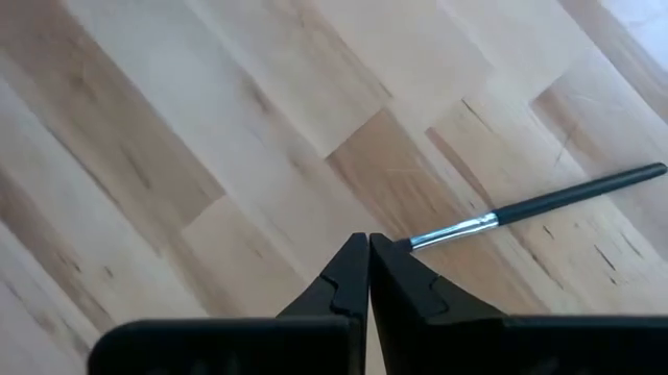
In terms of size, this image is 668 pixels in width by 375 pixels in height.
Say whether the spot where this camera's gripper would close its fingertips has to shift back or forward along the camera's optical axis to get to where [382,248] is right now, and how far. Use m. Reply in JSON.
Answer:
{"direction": "back", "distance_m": 0.018}

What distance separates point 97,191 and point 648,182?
0.847ft

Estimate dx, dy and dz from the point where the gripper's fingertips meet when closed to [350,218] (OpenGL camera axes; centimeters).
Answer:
(-0.6, 0.4, -4.7)

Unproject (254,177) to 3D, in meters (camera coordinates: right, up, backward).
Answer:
(-0.040, 0.005, -0.156)

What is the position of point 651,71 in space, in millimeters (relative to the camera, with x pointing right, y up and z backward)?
(147, 55, -158)

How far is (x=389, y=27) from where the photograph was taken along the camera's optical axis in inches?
6.20

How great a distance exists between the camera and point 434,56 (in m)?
0.16

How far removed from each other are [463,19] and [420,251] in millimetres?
111

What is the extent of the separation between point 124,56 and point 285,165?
9.1 centimetres

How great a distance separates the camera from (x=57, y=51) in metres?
0.16

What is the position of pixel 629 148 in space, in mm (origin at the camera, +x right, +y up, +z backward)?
(137, 19, -157)

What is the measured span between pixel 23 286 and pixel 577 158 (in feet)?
0.87

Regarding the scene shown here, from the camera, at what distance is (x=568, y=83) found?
15.8 cm

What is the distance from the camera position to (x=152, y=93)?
156mm

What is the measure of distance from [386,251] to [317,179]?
74mm

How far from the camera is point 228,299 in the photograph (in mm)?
155

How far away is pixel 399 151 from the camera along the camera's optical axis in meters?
0.16

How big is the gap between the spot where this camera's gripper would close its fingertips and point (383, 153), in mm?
59

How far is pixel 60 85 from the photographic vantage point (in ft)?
0.51

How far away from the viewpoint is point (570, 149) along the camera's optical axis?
15.7 cm

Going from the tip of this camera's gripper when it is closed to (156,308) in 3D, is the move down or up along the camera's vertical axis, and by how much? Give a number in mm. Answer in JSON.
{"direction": "down", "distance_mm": 38}

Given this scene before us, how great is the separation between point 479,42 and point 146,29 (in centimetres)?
15.6
